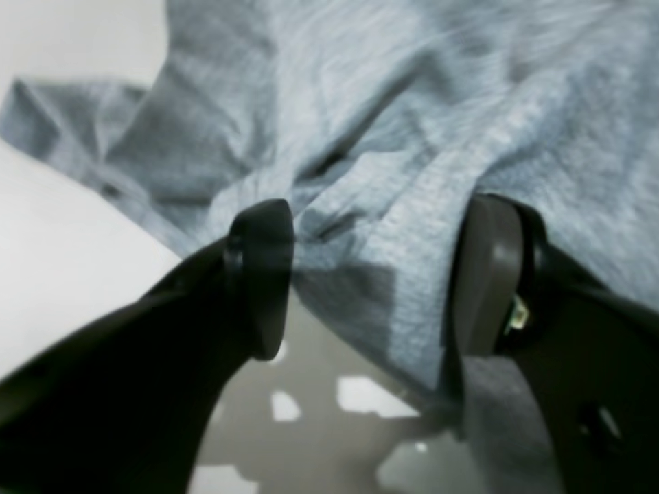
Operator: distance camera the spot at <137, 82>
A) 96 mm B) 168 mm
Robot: B
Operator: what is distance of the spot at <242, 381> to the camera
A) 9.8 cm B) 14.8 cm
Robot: B
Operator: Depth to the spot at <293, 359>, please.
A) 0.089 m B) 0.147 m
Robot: B
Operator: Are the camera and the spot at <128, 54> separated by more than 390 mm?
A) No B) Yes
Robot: A
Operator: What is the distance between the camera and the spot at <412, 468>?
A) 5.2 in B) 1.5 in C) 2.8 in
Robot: A
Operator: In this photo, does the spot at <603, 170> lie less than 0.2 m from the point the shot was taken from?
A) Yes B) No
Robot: A
